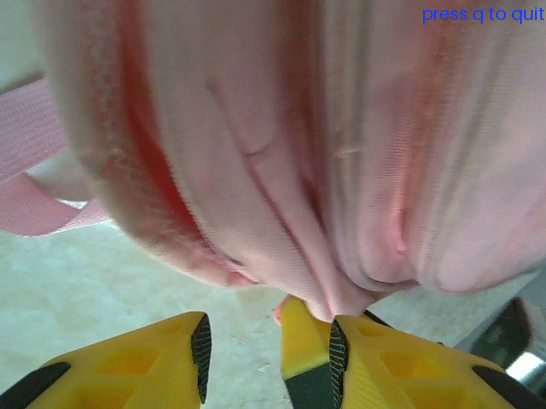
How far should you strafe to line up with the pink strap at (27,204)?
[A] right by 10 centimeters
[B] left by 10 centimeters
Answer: [B] left by 10 centimeters
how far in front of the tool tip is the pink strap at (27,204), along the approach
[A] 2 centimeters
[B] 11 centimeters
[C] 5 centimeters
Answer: [C] 5 centimeters
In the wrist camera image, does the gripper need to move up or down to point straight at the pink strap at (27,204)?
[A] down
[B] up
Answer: [B] up
